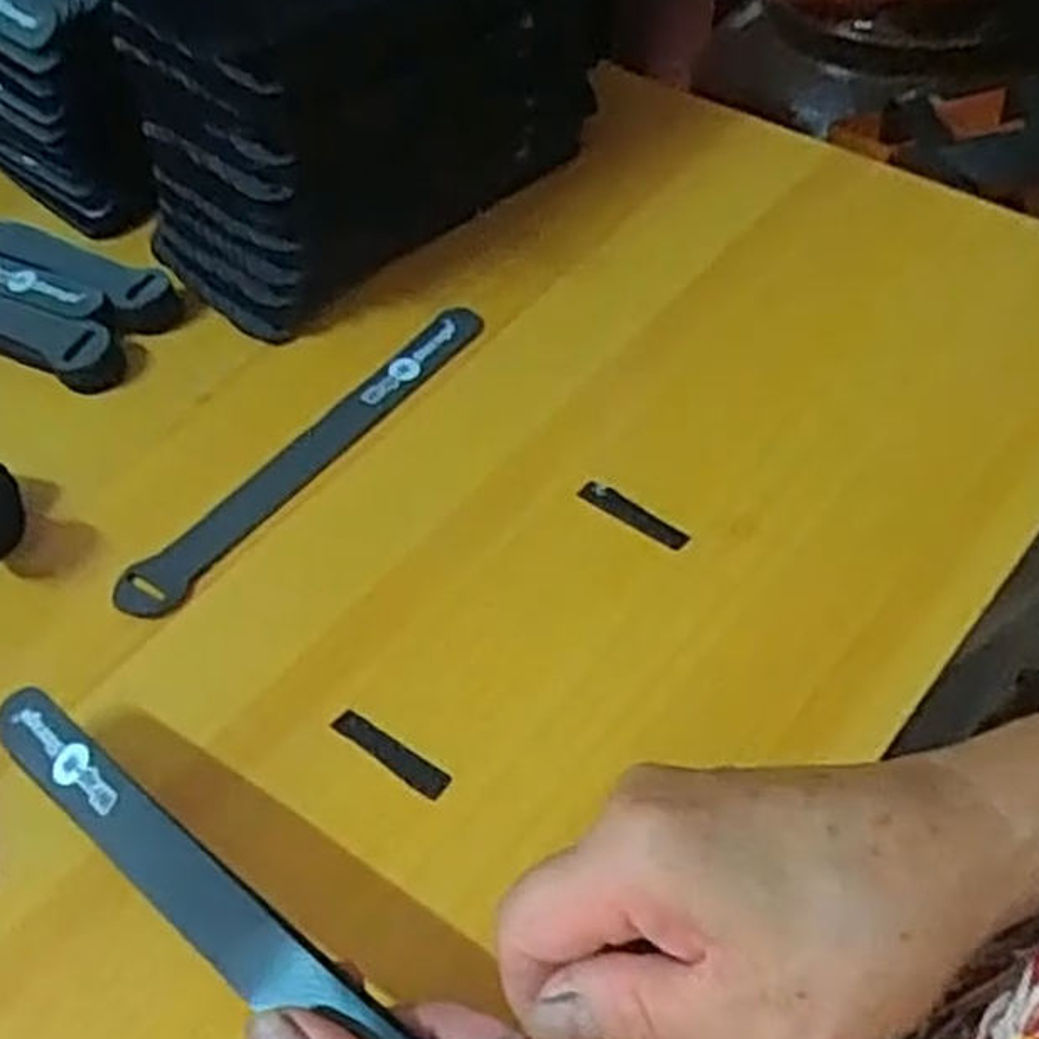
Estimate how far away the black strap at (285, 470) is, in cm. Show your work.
Endpoints: (120, 612), (482, 317)
Physical size ~ 18.3 cm
Apparent size = sqrt((482 - 120)**2 + (612 - 317)**2) = 467 px
Focal length ~ 1130 px
Depth = focal length * physical size / apparent size = 1130 * 18.3 / 467 = 44.3 cm
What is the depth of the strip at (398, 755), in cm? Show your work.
Endpoints: (334, 718), (445, 793)
Physical size ~ 4.4 cm
Apparent size = sqrt((445 - 334)**2 + (793 - 718)**2) = 134 px
Depth = focal length * physical size / apparent size = 1130 * 4.4 / 134 = 37.1 cm
